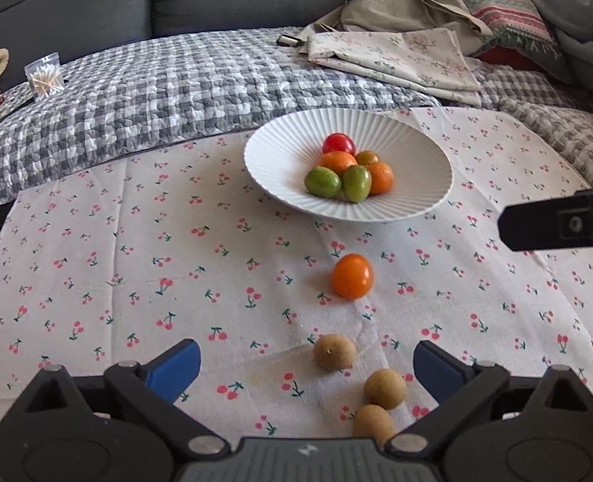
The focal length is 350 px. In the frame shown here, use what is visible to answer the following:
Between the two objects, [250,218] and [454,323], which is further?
[250,218]

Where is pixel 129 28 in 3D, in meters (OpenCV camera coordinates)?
(-0.441, -0.565, 0.707)

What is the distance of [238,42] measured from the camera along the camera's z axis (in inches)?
26.42

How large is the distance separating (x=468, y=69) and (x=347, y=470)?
0.664 m

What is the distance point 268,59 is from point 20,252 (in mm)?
463

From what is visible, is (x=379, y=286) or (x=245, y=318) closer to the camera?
(x=245, y=318)

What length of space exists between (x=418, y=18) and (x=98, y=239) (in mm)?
773

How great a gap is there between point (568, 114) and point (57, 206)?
2.644 ft

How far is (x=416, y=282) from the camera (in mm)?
277

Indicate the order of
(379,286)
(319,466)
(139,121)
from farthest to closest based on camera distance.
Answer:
(139,121), (379,286), (319,466)

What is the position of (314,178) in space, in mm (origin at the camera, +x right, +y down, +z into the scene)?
(17, -57, 314)

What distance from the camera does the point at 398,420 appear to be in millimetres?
196

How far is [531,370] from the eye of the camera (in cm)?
21.3

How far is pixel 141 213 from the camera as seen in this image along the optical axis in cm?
33.9

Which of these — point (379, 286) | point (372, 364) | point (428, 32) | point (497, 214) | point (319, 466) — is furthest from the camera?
point (428, 32)

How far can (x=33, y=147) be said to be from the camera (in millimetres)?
378

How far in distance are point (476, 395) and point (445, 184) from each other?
276 mm

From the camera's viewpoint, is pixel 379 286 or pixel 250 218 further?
pixel 250 218

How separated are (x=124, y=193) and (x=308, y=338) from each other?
10.73 inches

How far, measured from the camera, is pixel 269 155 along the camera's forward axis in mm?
356

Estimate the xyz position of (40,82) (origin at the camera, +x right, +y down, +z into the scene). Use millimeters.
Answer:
(-475, -301, 456)

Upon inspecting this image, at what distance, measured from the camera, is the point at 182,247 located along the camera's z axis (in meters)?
0.306

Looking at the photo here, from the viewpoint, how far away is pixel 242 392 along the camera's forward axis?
213 millimetres
